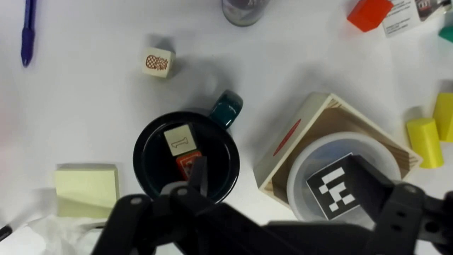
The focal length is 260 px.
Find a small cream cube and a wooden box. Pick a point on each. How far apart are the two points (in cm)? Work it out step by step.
Small cream cube: at (158, 63), depth ≈ 29.1 cm
Wooden box: at (283, 156), depth ≈ 28.0 cm
Offset across the image ≈ 17.2 cm
Depth offset = 29.1 - 28.0 = 1.1 cm
Total distance = √(offset across the image² + depth offset²) = √(17.2² + 1.1²) = 17.2 cm
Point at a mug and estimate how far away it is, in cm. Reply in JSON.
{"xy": [230, 156], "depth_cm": 26.0}
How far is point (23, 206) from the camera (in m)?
0.354
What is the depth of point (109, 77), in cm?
32.5
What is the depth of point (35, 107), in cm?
33.1
